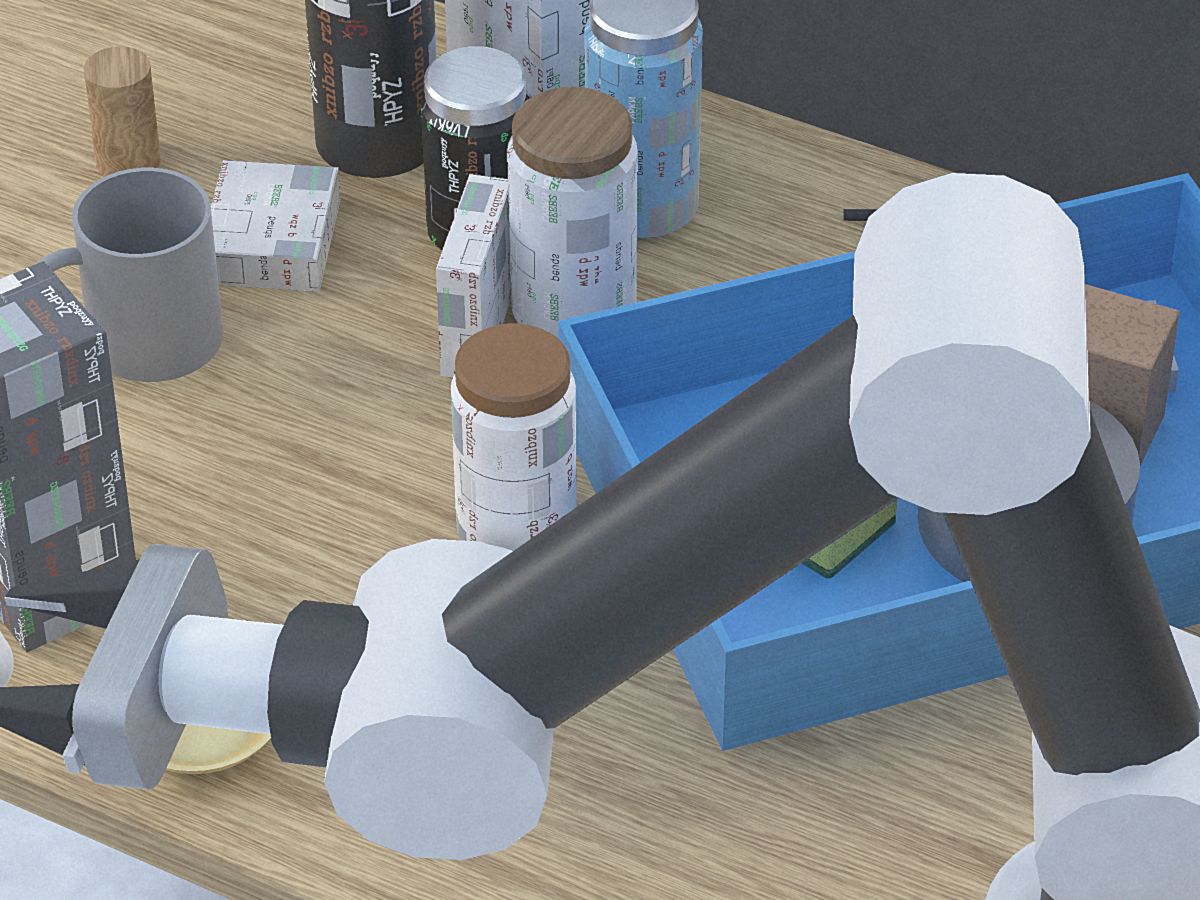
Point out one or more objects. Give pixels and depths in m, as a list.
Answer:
- box [274, 224]: 2.119 m
- jar [571, 206]: 2.002 m

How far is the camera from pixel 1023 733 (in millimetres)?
1872

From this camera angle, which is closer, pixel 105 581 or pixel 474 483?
pixel 105 581

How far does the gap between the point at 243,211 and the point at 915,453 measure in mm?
760

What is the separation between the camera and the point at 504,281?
81.99 inches

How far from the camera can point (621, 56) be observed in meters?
2.055

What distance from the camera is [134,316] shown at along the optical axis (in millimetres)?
2027

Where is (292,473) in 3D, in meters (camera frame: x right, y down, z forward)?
(-0.170, 0.013, 2.009)

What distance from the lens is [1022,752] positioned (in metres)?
1.862

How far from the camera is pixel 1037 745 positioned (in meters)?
1.668

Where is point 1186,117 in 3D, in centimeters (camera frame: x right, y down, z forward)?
(38.9, -22.0, 240.8)

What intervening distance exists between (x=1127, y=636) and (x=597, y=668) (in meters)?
0.230

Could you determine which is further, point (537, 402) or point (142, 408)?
point (142, 408)

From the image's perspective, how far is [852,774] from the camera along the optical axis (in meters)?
1.852

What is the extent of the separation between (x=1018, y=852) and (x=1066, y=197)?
2.713 feet

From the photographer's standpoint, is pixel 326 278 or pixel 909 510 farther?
pixel 326 278

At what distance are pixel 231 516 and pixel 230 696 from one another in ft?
1.299

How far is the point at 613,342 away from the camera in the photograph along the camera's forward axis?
2005 millimetres
